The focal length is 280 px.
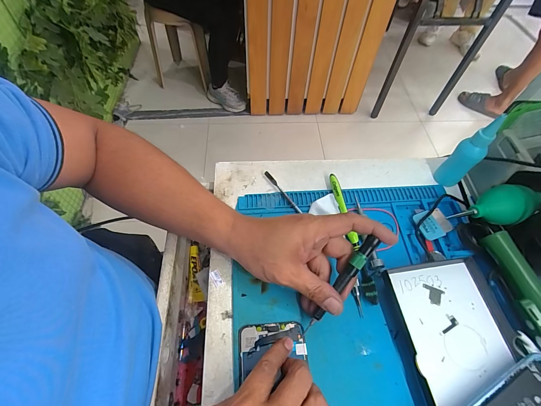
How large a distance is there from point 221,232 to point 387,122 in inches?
61.78

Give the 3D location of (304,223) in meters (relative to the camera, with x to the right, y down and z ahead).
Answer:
(0.035, 0.021, 0.286)

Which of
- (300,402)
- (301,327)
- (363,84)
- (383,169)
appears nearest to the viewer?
(300,402)

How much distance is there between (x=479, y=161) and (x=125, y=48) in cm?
173.4

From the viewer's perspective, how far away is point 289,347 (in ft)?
0.952

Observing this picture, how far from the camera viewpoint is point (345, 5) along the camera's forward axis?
1135mm

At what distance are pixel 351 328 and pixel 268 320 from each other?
9.5 cm

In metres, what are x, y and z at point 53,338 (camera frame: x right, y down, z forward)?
(-0.155, 0.096, 0.199)

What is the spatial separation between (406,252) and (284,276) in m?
0.189

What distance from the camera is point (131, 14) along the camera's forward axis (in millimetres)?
1449

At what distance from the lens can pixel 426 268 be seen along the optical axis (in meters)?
0.338

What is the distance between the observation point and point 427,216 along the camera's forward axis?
0.381m

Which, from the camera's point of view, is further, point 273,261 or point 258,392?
point 273,261

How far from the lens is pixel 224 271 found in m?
0.347

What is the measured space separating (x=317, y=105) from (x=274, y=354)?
149.6 cm

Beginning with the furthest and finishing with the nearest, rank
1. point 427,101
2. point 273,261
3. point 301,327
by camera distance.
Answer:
point 427,101 → point 301,327 → point 273,261

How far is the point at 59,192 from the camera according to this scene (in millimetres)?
328

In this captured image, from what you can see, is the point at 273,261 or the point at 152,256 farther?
the point at 152,256

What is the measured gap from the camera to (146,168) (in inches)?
12.98

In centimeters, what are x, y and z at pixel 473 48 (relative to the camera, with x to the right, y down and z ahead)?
(97.8, -74.5, 134.5)

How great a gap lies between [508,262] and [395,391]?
0.629ft

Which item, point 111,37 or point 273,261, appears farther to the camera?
point 111,37

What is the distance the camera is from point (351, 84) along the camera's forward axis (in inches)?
57.39
